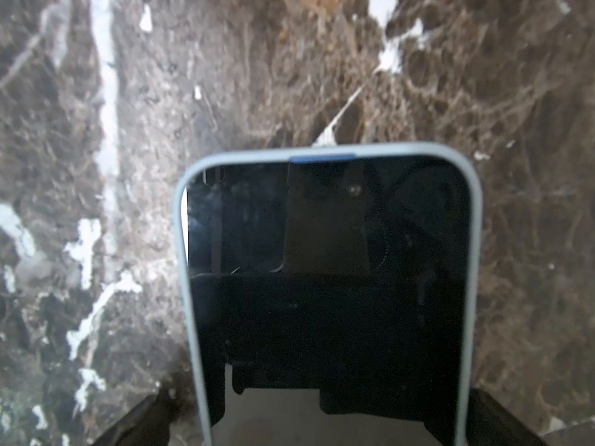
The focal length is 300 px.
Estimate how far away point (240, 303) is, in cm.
8.5
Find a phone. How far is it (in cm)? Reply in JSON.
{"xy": [329, 243], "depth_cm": 8.1}
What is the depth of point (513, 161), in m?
0.08
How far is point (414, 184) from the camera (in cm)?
7.8
